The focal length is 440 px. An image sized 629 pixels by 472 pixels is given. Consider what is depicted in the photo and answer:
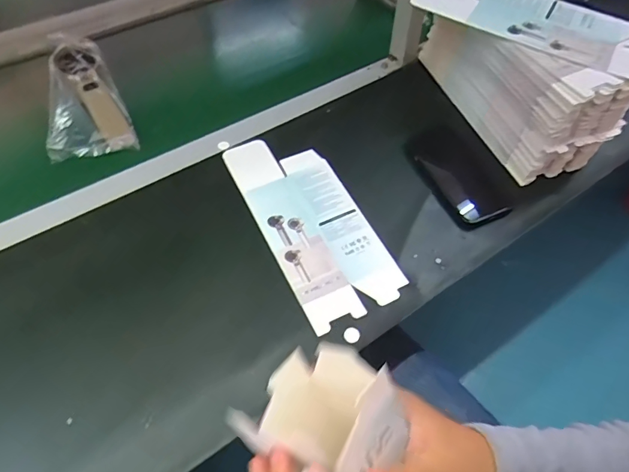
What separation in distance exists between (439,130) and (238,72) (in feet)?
2.729

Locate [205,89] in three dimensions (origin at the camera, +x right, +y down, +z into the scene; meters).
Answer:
(-0.334, -0.448, 1.331)

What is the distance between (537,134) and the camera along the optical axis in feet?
1.621

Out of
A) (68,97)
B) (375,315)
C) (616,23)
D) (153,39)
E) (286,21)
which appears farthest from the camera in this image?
(153,39)

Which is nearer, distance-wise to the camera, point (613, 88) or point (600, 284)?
point (613, 88)

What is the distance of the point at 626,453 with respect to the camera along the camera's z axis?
342mm

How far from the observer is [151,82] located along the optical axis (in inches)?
51.28

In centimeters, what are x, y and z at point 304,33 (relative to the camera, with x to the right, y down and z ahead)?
(-2.4, -48.6, 104.5)

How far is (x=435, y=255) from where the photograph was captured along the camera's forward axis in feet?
1.605

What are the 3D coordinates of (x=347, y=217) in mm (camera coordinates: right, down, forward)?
(39, -22, 506)

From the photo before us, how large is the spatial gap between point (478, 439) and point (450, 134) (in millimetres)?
409

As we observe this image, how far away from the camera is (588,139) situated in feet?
1.659

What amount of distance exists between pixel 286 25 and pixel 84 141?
2.264ft

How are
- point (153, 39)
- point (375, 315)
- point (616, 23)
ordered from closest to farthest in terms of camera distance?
point (375, 315) → point (616, 23) → point (153, 39)

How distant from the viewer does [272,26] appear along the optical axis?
111.2 centimetres

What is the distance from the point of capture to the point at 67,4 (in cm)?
113.3

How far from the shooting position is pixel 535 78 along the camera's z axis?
48.9 centimetres

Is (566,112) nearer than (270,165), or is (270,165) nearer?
(566,112)

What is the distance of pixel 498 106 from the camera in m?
0.546

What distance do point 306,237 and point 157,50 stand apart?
102.6 centimetres

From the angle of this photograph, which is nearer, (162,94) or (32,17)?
(32,17)

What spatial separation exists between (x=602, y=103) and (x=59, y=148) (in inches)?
24.86

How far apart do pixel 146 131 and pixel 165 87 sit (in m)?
0.152
